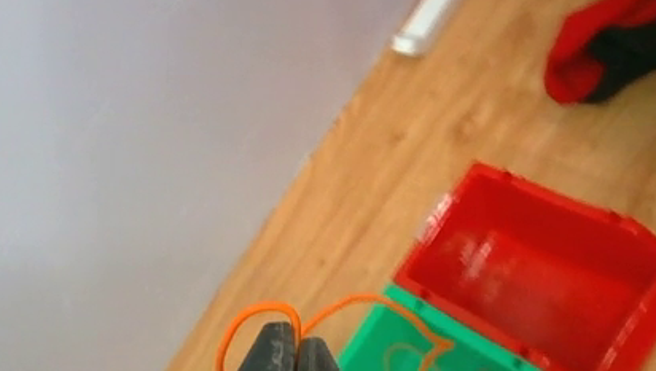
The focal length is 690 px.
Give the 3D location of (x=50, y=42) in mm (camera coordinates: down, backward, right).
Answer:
(-108, -529, -212)

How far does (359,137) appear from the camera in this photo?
74.2 cm

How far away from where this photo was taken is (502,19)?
72.5 cm

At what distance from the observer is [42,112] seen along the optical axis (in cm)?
54.1

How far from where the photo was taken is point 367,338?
535 millimetres

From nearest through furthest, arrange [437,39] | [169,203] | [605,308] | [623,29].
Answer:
[605,308] → [623,29] → [169,203] → [437,39]

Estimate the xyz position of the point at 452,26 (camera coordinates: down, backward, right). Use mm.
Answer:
(-166, -753, 131)

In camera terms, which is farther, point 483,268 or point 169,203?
point 169,203

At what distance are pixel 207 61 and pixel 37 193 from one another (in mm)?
190

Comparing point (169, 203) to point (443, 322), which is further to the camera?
point (169, 203)

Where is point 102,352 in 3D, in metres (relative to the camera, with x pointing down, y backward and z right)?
(0.164, -0.653, -0.222)

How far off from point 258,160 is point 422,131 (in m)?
0.168

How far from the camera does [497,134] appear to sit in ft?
2.163

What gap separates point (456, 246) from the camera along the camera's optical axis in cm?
57.8

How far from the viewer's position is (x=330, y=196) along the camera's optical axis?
72.0cm

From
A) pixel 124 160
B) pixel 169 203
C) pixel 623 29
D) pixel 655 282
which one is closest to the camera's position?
pixel 655 282

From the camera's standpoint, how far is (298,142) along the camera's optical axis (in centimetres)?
74.4

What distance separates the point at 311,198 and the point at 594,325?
0.317 meters

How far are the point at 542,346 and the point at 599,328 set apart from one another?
45 millimetres

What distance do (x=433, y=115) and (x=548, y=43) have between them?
12.5 centimetres

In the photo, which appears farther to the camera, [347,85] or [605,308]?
[347,85]

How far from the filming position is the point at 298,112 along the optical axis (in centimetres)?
73.0

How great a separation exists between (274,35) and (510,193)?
27.7 cm
